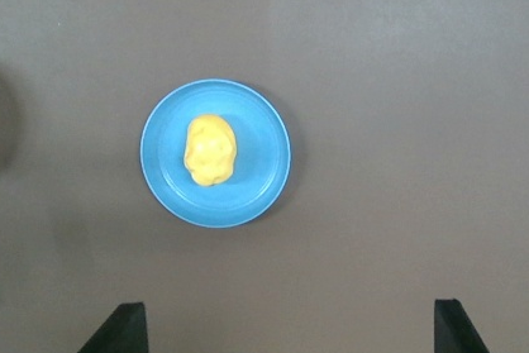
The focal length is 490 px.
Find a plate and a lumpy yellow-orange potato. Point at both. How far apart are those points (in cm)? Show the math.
Plate: pixel (228, 204), depth ≈ 66.8 cm
Lumpy yellow-orange potato: pixel (209, 160), depth ≈ 61.8 cm
Offset in the image plane ≈ 6.5 cm
Depth offset = 66.8 - 61.8 = 5.0 cm
Total distance = sqrt(offset in the image plane^2 + depth offset^2) = sqrt(6.5^2 + 5.0^2) = 8.2 cm
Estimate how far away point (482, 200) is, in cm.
68.0
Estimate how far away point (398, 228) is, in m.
0.686
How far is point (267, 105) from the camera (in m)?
0.651
